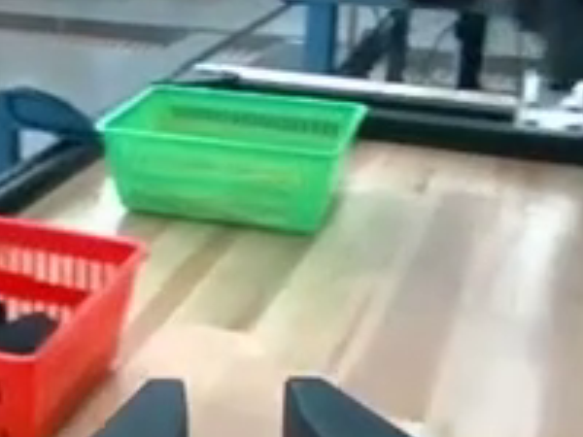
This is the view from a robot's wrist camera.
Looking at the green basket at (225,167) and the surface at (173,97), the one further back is the surface at (173,97).
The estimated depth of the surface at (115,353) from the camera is 42.6 cm.
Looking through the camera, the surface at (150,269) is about 52.2 cm away.
